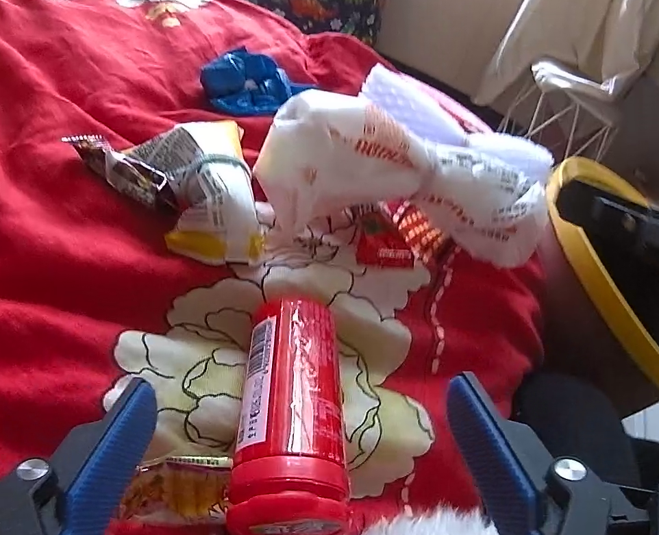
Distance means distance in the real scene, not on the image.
> How far apart, point to point, are the point at x=412, y=65 and the point at x=407, y=25? Round it.
16 cm
> How far apart, point to point, are the point at x=572, y=468 and the point at x=209, y=427? Round it.
12 cm
> How far apart, point to point, are the point at x=35, y=135 and the point at x=263, y=373? Round it.
18 cm
> What's the camera's distance to the point at x=572, y=468? Round it.
7 cm
> Nearer to camera: the point at x=209, y=427, or the point at x=412, y=65?
the point at x=209, y=427
> How far away from the viewer does the point at x=263, y=373 sit? Round it.
13 cm
